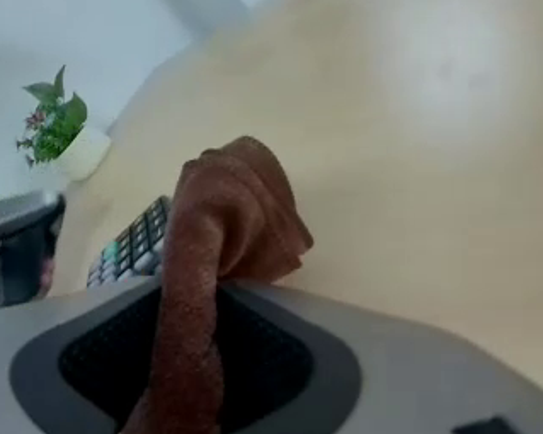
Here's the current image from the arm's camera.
Camera-to-brown cloth seen at (201, 290) range? [centimeters] Answer: 9.6 centimetres.
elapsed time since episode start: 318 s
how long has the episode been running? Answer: 318 s
I want to know how far pixel (24, 205) is from the camera. [centimeters] Answer: 17.6 centimetres.
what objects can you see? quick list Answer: brown cloth, potted plant, calculator or keypad, part of the gripper
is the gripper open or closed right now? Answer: I can't tell for sure, since the jaws aren't clearly visible.
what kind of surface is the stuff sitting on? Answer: light wood-look tabletop
